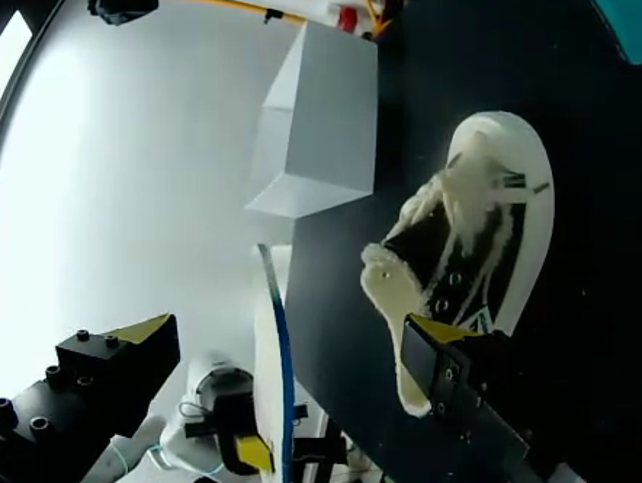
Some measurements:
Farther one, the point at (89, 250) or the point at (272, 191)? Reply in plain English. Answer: The point at (89, 250), by depth.
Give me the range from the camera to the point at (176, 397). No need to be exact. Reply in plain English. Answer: It's roughly 1.4 m from the lens.
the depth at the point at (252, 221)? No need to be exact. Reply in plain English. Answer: Around 1.6 m.
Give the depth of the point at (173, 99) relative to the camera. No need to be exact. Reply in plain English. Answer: I'd estimate 1.5 m.
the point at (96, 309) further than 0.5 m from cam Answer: Yes.
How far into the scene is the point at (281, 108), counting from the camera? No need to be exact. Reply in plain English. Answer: Around 0.8 m.
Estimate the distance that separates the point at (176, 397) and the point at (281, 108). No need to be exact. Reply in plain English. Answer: About 1.6 m, straight-line.
